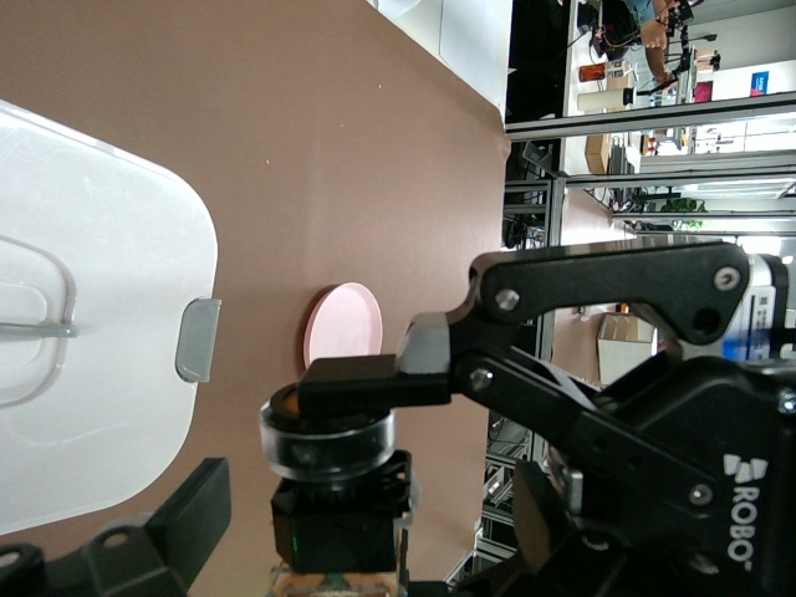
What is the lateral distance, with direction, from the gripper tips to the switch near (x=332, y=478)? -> Close to 0.011 m left.
